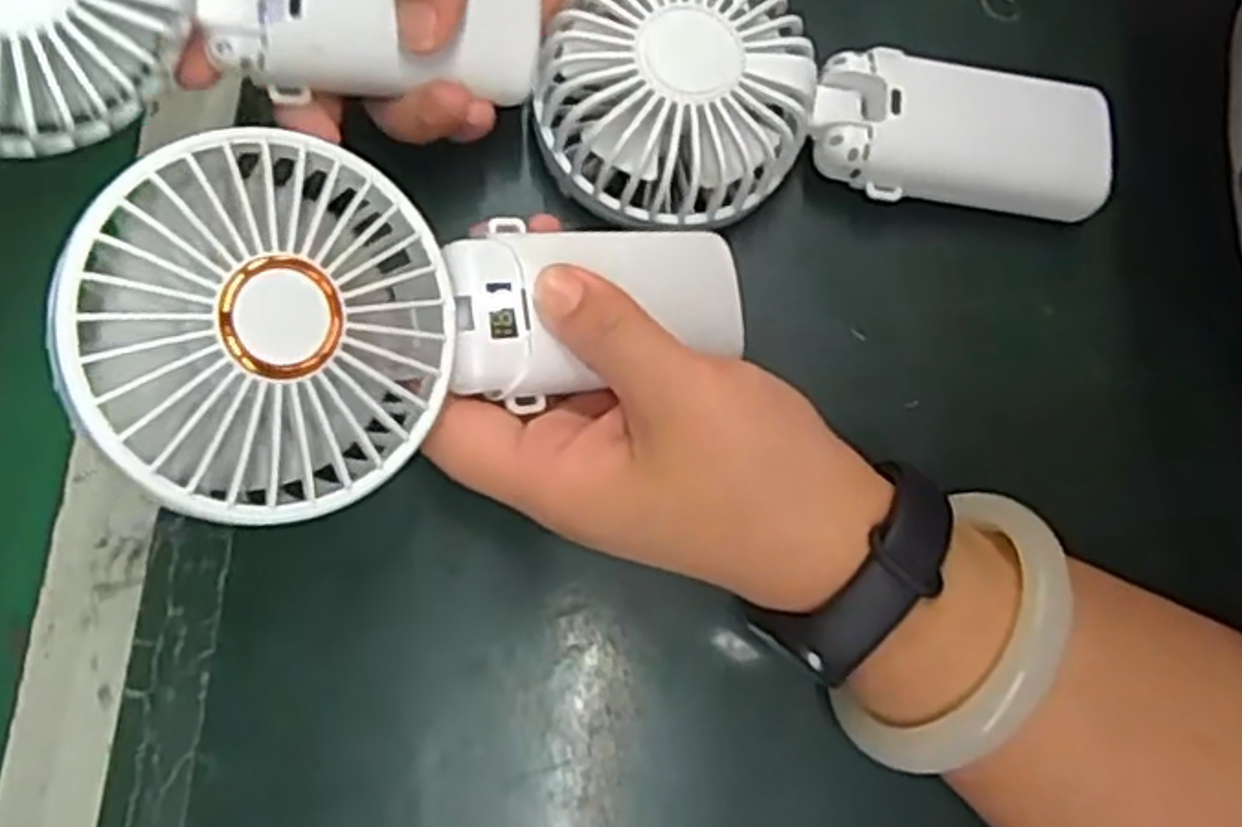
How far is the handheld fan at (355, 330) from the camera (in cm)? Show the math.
Edges: (115, 465), (717, 234)
Real size ≈ 16.6 cm
Size in pixels = sqrt((717 - 115)^2 + (465 - 234)^2) = 645 px
Focal length ≈ 1070 px
Depth = focal length * real size / size in pixels = 1070 * 16.6 / 645 = 27.5 cm
